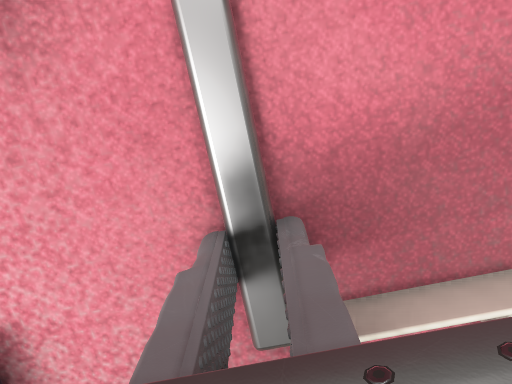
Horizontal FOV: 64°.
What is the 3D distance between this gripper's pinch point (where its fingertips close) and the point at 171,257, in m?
0.039

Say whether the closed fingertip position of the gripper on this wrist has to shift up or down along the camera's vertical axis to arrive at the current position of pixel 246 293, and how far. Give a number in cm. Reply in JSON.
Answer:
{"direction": "down", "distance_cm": 1.9}

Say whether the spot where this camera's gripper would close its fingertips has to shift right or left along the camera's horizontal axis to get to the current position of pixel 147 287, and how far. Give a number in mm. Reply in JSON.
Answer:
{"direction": "left", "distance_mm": 51}

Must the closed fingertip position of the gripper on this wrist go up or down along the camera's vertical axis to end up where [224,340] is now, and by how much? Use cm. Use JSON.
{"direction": "down", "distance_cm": 2.1}

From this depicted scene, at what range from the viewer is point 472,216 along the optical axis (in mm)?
179

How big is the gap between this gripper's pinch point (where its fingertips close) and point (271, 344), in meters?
0.045

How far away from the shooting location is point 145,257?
0.186 meters

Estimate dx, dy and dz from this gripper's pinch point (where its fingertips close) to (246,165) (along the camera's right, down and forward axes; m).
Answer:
(-0.004, -0.036, -0.018)

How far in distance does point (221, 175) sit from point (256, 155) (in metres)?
0.017

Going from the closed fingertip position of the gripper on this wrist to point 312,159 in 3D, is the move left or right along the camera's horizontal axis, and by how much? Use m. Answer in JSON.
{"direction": "right", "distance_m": 0.024}

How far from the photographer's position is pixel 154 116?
17.0cm

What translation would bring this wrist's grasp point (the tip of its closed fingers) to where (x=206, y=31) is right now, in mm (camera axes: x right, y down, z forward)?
(-19, -86, -31)

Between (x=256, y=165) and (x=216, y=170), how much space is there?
0.017 m

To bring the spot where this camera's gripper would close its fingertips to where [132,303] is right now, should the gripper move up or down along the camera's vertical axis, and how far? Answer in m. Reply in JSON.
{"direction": "down", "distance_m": 0.027}

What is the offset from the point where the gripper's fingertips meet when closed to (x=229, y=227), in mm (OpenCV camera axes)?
(-12, -11, -11)

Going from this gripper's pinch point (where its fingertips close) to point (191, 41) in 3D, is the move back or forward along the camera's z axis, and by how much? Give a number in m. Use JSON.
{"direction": "back", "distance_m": 0.030}

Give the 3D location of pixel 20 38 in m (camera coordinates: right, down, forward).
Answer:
(-0.094, -0.061, 0.162)

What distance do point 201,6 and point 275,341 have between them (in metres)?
0.145

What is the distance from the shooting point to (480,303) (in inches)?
6.55

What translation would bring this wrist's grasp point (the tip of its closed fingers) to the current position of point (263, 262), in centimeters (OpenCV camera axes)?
(0.3, 0.5, -0.7)
